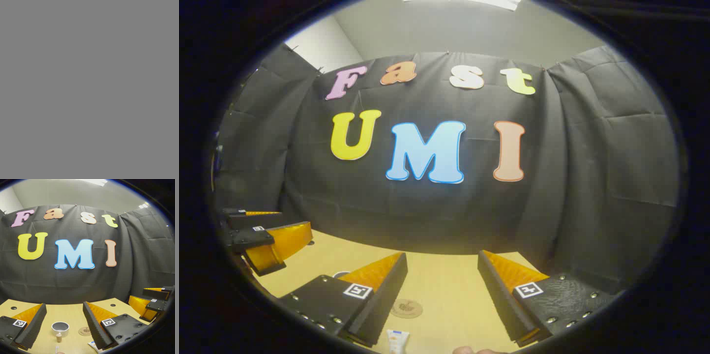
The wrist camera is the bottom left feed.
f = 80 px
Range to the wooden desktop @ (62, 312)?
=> 45.3 cm
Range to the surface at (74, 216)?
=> 59.7 cm
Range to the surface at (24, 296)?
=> 45.6 cm
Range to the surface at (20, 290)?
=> 44.5 cm
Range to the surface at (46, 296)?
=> 52.2 cm
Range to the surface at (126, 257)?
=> 71.7 cm
